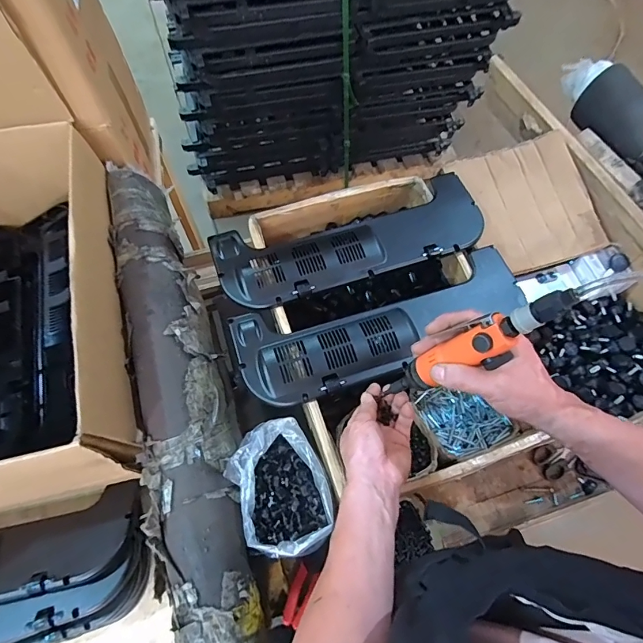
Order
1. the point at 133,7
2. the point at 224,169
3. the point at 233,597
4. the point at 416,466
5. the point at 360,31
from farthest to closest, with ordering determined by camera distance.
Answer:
1. the point at 133,7
2. the point at 224,169
3. the point at 360,31
4. the point at 416,466
5. the point at 233,597

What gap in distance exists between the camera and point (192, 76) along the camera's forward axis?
1281mm

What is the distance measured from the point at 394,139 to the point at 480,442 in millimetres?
1482

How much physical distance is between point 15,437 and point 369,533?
0.618 m

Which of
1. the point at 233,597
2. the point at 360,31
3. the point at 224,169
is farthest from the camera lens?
the point at 224,169

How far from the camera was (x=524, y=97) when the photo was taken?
2.978ft

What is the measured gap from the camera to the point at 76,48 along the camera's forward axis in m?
0.643

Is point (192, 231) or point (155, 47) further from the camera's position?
point (155, 47)

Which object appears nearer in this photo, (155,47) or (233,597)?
(233,597)

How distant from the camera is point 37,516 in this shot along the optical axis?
27.09 inches

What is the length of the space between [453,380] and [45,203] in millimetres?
829

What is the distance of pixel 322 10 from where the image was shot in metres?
1.143

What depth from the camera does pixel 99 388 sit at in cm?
55.9

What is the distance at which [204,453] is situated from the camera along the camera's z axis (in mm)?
576

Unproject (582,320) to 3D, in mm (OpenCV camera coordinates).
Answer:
(506, -2, 800)

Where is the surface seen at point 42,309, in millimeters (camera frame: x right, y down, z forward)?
(-502, -21, 749)

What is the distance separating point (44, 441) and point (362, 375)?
1.775 feet

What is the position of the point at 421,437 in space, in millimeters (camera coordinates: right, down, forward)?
(171, 200, 703)

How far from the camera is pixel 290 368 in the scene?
62.1 centimetres

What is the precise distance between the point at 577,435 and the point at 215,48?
1.293m

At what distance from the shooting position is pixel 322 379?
615 millimetres

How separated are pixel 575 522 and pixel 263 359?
65.6cm
